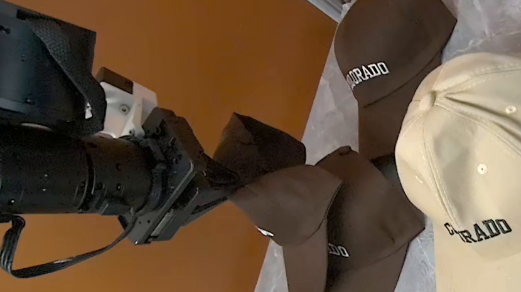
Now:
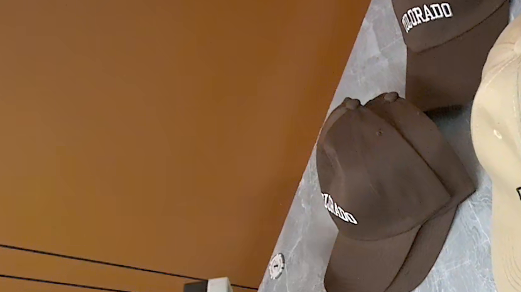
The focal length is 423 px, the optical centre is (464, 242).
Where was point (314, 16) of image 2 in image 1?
[274, 80]
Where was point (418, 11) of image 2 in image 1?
[358, 71]
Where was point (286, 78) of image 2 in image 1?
hidden
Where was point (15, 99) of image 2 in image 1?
hidden
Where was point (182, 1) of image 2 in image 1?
[149, 82]
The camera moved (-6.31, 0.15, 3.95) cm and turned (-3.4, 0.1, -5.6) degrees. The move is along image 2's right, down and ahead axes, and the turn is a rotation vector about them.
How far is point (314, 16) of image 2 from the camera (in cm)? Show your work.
In image 1: (274, 80)
Lens distortion: small, but non-square pixels can throw off triangulation
Estimated depth: about 68.9 cm
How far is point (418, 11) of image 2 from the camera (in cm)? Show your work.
In image 1: (358, 71)
Lens distortion: small, but non-square pixels can throw off triangulation
Estimated depth: about 50.1 cm
